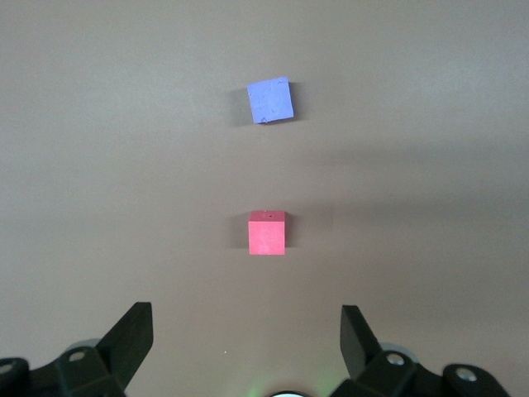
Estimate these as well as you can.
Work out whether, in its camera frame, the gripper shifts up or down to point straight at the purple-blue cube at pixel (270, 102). Up
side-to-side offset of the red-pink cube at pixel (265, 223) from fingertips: Right: 7 mm
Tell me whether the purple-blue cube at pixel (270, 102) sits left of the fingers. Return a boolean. False
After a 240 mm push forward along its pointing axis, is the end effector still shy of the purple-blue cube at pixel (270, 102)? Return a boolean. True
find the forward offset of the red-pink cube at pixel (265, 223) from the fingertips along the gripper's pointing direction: Around 365 mm
